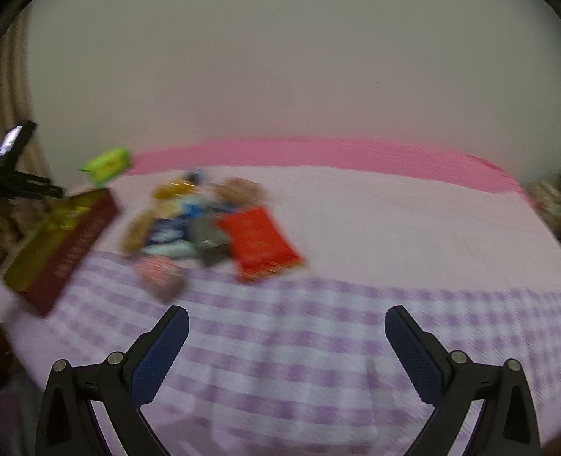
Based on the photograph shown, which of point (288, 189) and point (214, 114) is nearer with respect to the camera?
point (288, 189)

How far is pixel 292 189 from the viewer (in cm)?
33.4

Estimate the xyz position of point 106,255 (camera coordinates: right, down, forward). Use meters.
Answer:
(-0.230, 0.033, 0.246)

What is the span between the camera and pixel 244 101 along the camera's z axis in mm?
467

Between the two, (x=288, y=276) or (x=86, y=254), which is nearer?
(x=288, y=276)

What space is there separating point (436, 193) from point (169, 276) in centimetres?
38.0

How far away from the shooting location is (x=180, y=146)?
1.813ft

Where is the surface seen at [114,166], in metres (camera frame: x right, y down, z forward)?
(-0.427, -0.164, 0.475)

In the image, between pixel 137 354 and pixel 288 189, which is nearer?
pixel 137 354

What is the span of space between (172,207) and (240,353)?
20.4 centimetres

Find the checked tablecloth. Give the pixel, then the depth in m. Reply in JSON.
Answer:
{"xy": [326, 324], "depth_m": 0.164}

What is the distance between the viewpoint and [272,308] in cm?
18.1

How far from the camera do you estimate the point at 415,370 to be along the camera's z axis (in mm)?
66

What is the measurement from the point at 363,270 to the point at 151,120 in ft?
2.014

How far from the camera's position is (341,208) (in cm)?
28.8

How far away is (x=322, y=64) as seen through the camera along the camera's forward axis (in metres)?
0.392

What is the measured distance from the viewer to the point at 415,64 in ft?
1.120

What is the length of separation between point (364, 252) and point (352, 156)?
266 mm
